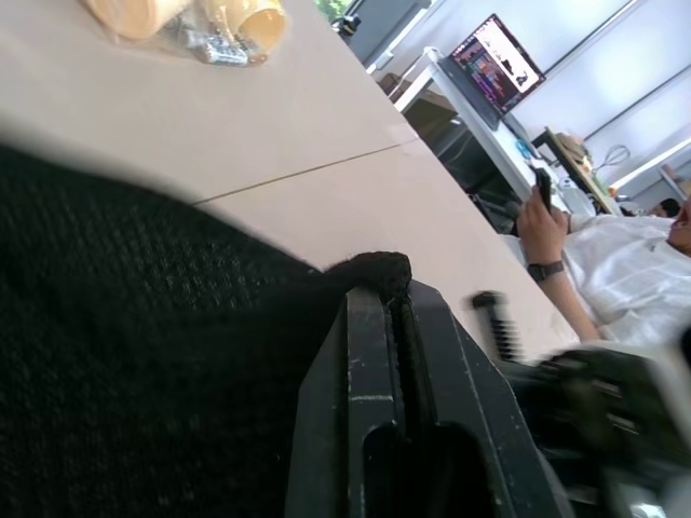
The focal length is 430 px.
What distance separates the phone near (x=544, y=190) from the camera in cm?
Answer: 88.6
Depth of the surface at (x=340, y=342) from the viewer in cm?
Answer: 7.2
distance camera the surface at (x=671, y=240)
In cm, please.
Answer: 89.8
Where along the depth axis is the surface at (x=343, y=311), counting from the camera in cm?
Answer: 8.0
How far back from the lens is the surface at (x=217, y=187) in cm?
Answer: 27.2
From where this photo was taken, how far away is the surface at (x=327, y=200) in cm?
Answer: 35.3
